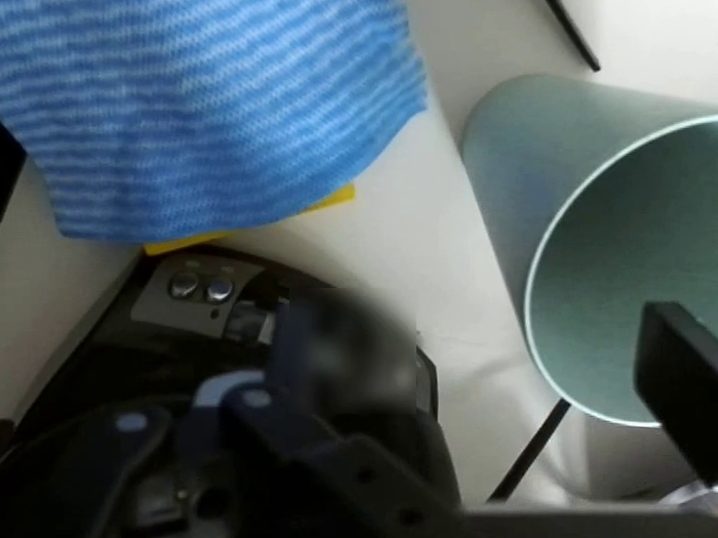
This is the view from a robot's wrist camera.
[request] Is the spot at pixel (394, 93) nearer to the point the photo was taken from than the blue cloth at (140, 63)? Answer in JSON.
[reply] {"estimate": false}
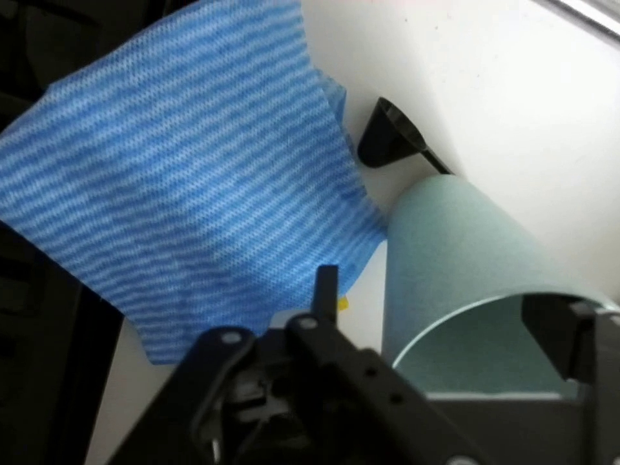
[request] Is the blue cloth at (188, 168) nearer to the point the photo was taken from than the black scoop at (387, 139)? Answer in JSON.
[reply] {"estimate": true}
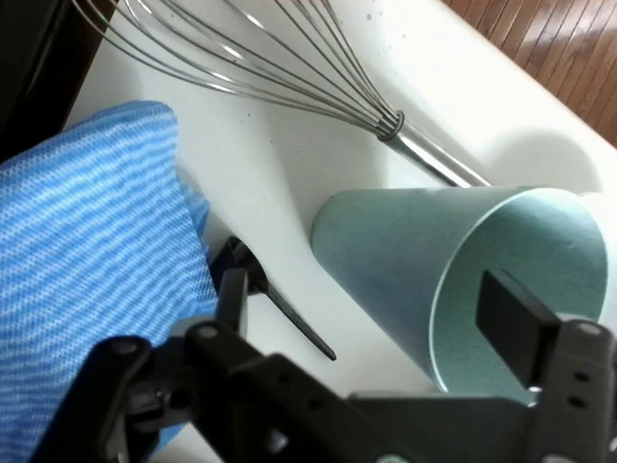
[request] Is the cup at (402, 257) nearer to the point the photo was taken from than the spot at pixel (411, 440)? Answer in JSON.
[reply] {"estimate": false}
